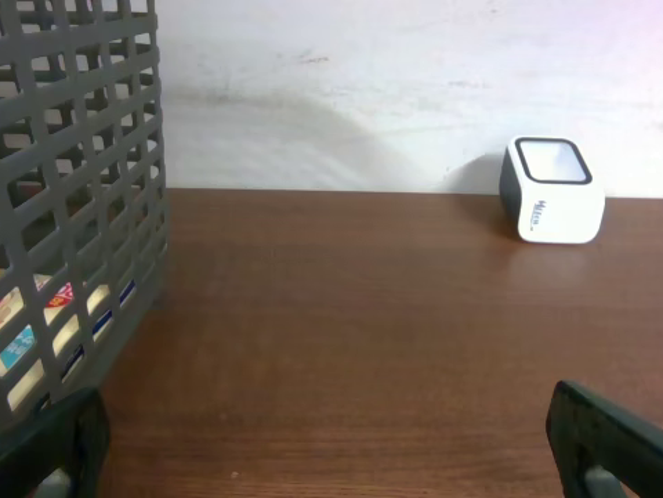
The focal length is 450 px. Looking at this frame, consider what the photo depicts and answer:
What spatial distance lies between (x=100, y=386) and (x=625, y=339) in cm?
40.8

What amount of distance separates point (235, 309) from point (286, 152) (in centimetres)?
28.9

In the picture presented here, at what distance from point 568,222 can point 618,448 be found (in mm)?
477

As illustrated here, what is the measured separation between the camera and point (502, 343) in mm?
366

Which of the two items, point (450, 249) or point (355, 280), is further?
point (450, 249)

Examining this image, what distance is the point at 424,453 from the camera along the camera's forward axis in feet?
0.917

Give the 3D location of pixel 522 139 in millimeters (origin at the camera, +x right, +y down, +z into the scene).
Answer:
(236, -136, 551)

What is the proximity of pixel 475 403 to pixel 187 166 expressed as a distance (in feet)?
1.640

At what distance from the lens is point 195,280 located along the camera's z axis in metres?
0.441

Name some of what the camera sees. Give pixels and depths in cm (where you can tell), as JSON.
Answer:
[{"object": "scanner", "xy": [551, 191], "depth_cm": 48.6}, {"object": "grey basket", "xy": [28, 208]}]

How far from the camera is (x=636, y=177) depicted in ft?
2.012

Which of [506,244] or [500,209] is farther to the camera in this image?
[500,209]

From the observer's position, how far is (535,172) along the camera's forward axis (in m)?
0.509

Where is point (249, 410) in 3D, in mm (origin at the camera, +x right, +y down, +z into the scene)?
(-56, 110, 307)

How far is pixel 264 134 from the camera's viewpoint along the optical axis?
0.609 meters

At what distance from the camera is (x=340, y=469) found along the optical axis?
0.269 meters

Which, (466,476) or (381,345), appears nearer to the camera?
(466,476)

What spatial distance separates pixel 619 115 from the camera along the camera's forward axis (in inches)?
22.55
